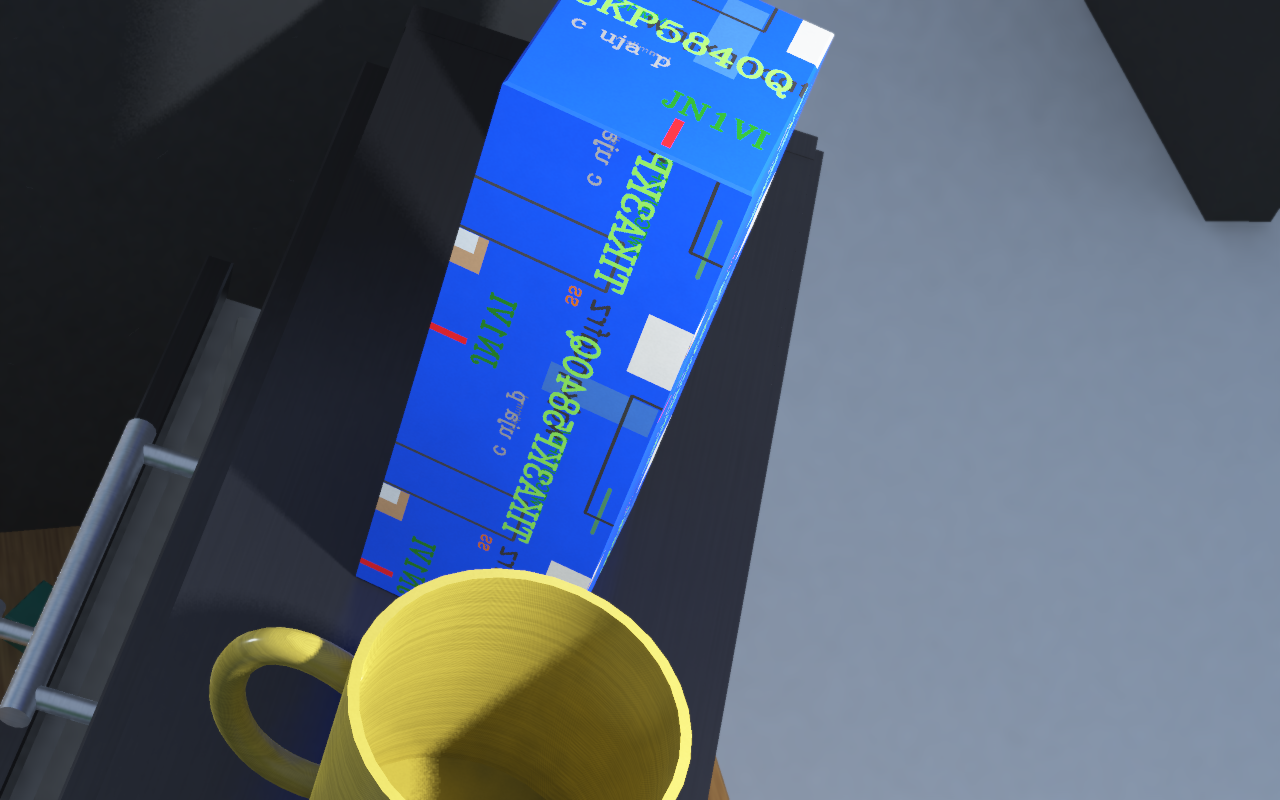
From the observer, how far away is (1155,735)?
2292 millimetres

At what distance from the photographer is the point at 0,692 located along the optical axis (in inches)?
44.95

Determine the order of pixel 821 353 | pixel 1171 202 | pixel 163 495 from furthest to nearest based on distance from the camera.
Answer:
pixel 1171 202
pixel 821 353
pixel 163 495

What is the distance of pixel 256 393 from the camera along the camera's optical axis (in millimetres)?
791

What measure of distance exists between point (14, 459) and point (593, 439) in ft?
1.931

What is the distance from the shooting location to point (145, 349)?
112.7 centimetres

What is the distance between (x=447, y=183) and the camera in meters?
0.860

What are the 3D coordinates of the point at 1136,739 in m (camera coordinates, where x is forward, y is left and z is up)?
(2.282, -0.487, -0.333)

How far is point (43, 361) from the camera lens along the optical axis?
1112 millimetres

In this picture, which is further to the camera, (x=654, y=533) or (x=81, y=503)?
(x=81, y=503)

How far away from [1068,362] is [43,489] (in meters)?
1.636

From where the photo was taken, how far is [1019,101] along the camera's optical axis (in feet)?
9.560

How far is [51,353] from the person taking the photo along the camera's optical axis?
3.638ft

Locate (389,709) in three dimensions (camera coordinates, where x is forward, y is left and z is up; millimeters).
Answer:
(657, 71, -87)

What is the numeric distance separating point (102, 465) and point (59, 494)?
2.9 cm

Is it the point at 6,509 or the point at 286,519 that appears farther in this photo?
the point at 6,509

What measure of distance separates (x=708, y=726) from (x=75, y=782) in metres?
0.193
